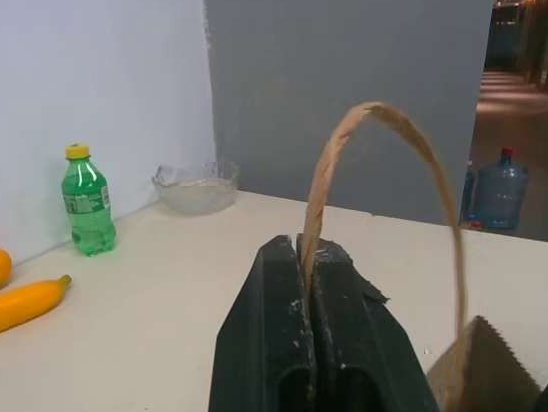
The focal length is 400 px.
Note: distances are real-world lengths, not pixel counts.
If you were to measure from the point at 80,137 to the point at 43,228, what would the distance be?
14.9cm

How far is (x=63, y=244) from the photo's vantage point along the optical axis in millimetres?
607

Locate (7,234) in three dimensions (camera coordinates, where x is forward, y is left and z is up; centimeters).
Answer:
(53.3, 37.0, -4.0)

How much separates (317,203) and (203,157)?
79.2 centimetres

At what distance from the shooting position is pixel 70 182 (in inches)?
21.22

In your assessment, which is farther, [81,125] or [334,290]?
[81,125]

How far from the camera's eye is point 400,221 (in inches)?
24.87

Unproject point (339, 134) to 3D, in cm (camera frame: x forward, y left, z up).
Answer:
(9.0, -1.5, 1.6)

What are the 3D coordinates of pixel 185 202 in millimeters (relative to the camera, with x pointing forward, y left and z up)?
(695, 158, 6)

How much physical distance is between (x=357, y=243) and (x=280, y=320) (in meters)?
0.53

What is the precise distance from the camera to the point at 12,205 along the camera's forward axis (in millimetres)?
533

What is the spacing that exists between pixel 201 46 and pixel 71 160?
383 millimetres

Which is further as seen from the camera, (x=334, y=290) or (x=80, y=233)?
(x=80, y=233)

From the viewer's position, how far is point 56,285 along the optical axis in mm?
456

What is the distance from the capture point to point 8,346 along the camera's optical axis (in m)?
0.39

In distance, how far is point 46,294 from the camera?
0.44m

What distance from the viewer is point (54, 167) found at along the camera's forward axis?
0.58 metres

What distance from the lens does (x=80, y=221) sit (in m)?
0.55

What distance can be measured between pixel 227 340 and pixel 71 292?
1.615ft

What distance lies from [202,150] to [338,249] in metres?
0.79
